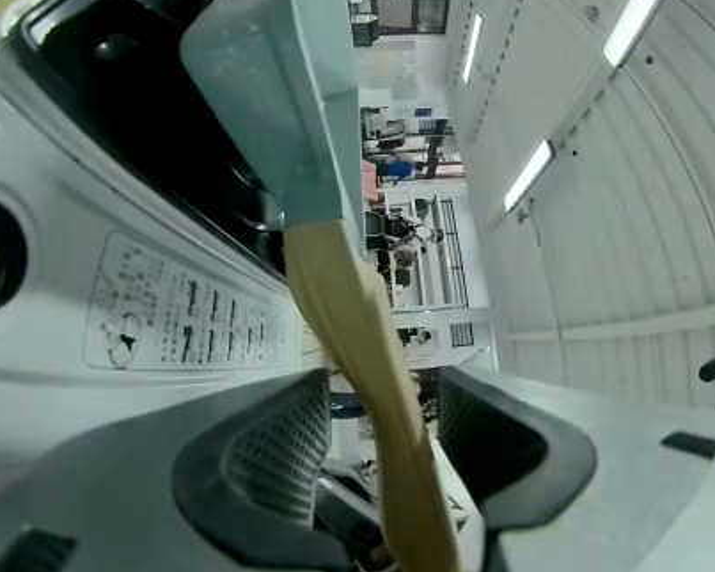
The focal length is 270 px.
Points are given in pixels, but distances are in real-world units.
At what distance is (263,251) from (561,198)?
3.185 m

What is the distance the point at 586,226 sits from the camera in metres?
1.988

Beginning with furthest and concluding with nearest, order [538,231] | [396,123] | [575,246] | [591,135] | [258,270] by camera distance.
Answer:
[396,123]
[538,231]
[575,246]
[591,135]
[258,270]

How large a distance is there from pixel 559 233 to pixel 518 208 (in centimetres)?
66.6

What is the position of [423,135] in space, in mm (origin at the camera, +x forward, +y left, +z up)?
(3867, -1055, 2456)

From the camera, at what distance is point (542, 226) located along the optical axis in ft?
8.973

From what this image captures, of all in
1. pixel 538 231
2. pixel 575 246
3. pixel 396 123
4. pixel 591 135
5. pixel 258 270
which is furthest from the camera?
pixel 396 123

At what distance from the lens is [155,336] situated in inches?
3.65

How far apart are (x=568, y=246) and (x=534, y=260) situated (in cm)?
66.0

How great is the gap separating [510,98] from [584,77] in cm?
171.5

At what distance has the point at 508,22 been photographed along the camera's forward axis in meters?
2.176

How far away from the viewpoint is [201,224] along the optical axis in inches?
4.82

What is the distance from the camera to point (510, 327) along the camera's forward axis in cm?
373.5

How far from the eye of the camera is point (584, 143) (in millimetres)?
1744

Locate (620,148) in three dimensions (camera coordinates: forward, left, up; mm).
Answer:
(1368, -2090, 1031)

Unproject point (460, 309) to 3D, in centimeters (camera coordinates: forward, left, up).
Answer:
(390.1, -154.7, -39.1)

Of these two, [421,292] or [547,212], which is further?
[421,292]

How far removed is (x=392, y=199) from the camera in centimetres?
400.5

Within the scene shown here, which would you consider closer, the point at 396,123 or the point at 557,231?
the point at 557,231

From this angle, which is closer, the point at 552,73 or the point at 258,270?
the point at 258,270

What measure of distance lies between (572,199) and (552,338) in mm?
1568

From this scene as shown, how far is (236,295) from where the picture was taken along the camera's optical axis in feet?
0.507

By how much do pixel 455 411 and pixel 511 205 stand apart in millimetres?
3458
